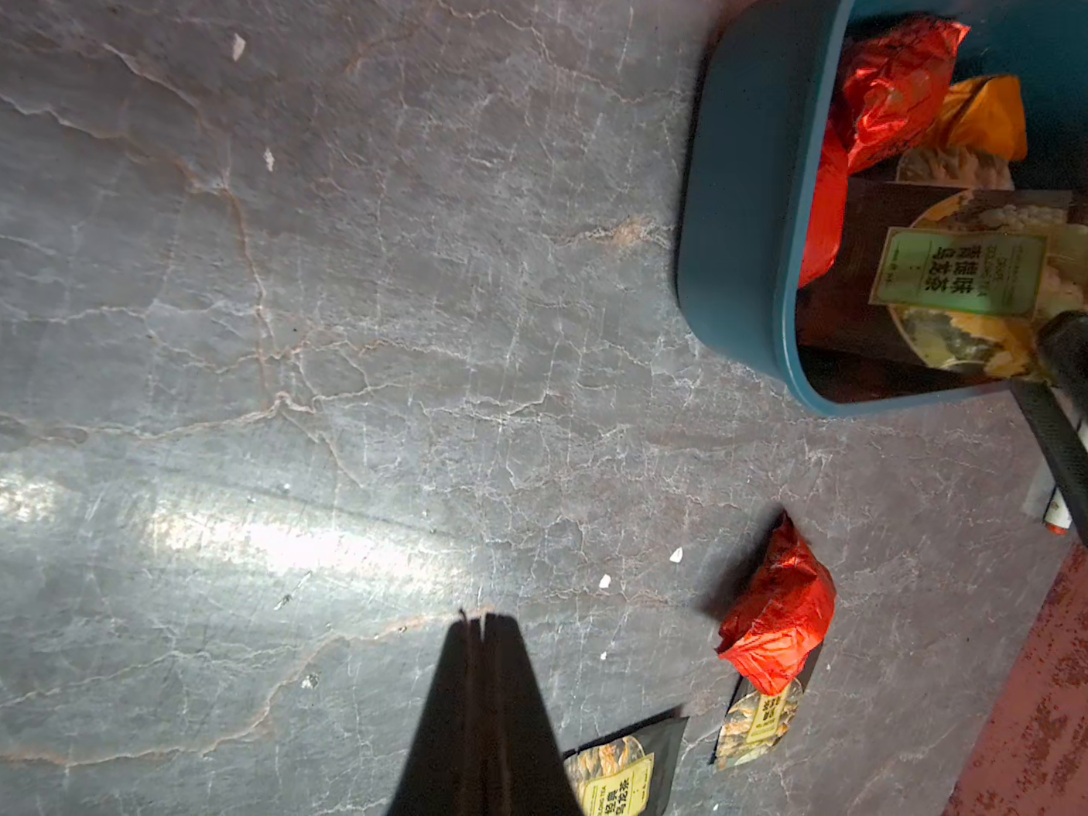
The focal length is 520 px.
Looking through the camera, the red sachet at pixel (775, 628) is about 0.280 m away.
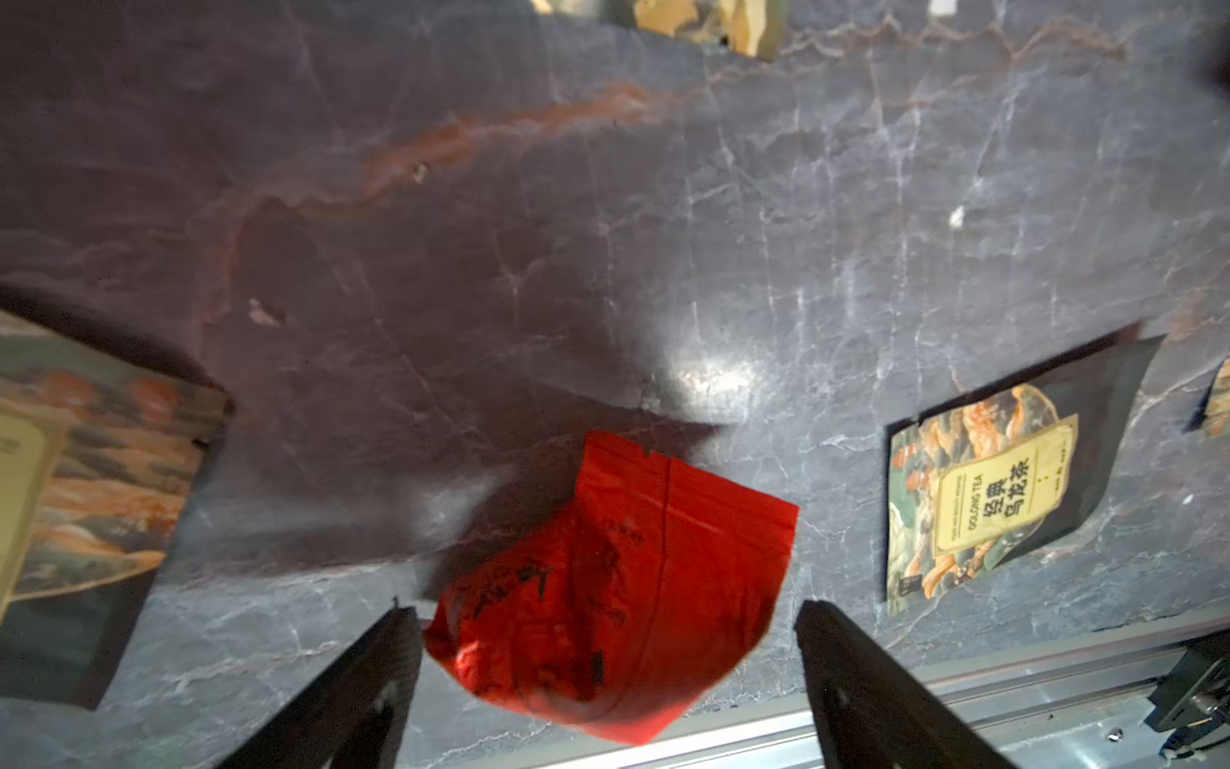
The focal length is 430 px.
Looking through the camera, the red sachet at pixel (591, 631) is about 0.082 m away.
